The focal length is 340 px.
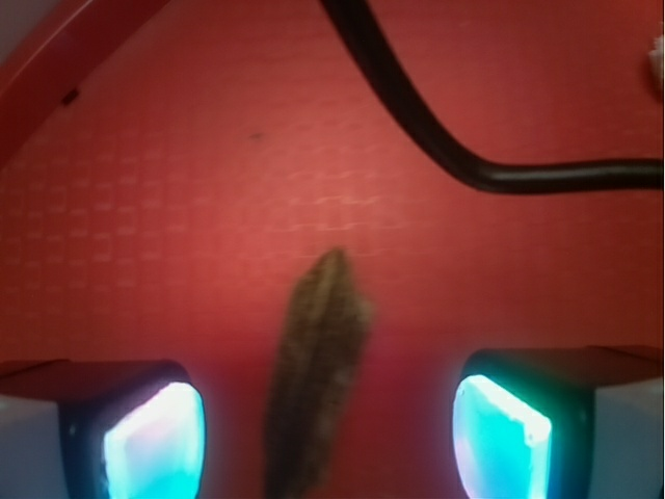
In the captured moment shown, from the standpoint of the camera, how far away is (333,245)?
0.338 feet

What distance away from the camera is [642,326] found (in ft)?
0.331

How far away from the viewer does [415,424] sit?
0.100m

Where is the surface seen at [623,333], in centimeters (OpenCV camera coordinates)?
(9.9, 2.5, 10.1)

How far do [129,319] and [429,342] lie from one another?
0.298 feet

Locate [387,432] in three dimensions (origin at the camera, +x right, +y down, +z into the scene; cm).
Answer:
(2.1, 5.3, 10.0)

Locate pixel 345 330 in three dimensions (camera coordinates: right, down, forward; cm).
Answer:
(0.9, 2.2, 10.0)

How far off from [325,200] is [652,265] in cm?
11.0

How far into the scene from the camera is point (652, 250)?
10.3 cm

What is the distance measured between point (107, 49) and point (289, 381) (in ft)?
0.399

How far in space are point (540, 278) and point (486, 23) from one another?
0.280 feet

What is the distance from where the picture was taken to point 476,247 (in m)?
0.103

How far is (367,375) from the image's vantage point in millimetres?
101

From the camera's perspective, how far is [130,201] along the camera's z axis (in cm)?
10.4

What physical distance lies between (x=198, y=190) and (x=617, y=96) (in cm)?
14.4

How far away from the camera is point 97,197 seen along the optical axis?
4.11 inches

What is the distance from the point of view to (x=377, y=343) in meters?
0.101
